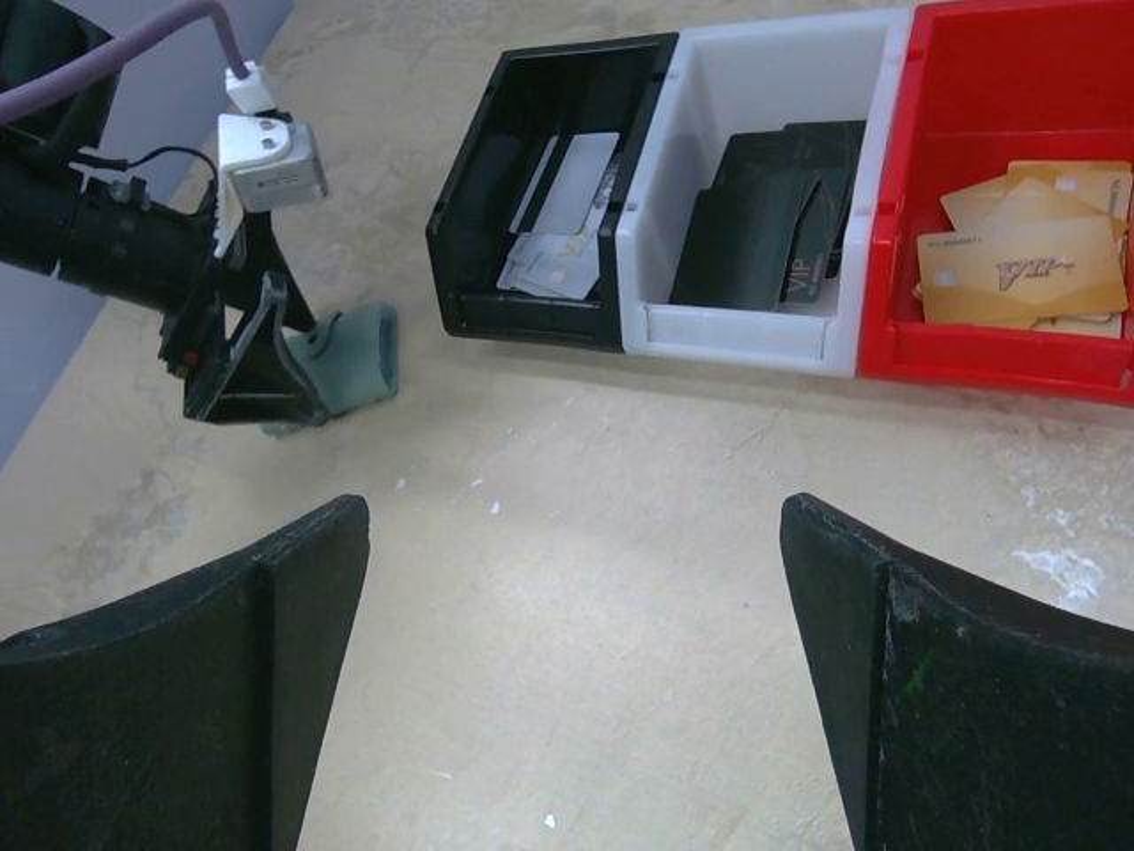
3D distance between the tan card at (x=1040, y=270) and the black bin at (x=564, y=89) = 299 millimeters
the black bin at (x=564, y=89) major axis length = 185 millimeters
